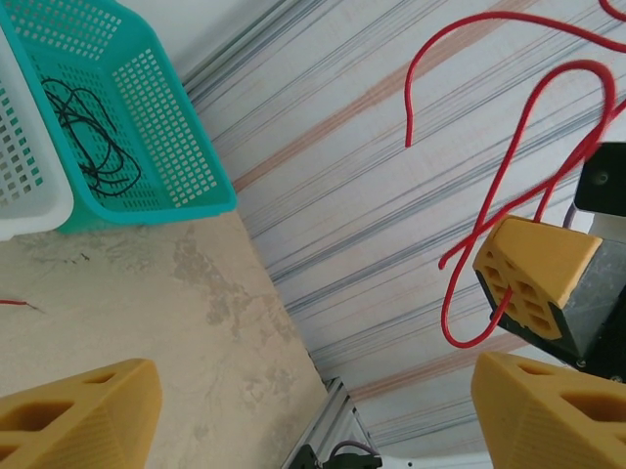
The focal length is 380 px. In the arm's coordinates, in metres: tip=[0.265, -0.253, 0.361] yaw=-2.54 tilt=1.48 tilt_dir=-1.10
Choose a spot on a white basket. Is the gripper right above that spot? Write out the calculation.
White basket: pixel (35, 192)
Going straight down, the gripper lands: left of the picture
Error right in the picture ≈ -0.078 m, after correcting for the viewing angle (in raw pixels, the point is right of the landing spot)
Error up in the picture ≈ 0.238 m
Picture right, in the arm's axes = (cos(yaw), sin(yaw)) = (cos(-2.54), sin(-2.54)) = (-0.824, -0.566)
Picture up, in the arm's axes = (-sin(yaw), cos(yaw)) = (0.566, -0.824)
Move = error right × picture right + error up × picture up = -0.078 × (-0.824, -0.566) + 0.238 × (0.566, -0.824) = (0.199, -0.152) m
Target = tip + move = (0.265, -0.253) + (0.199, -0.152) = (0.464, -0.405) m
Distance to move = √(0.199² + (-0.152)²) = 0.250 m
Lined up (within 0.02 m)? 0.250 ≥ 0.02, so no
